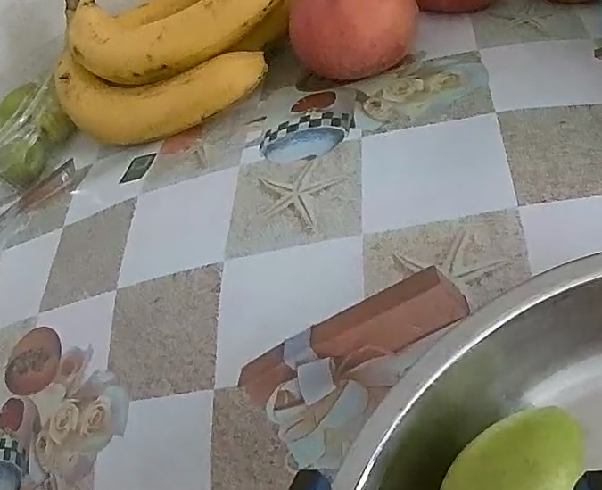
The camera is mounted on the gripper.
Depth-wise, the point at (52, 150) or the point at (391, 66): which comes first?
the point at (391, 66)
Depth-wise, the point at (366, 369) or the point at (544, 29): which comes first?
the point at (366, 369)
Can you tell how far the point at (171, 448) is from the camera?
around 22 centimetres
What's the camera's distance to the point at (143, 427)?
around 23 centimetres
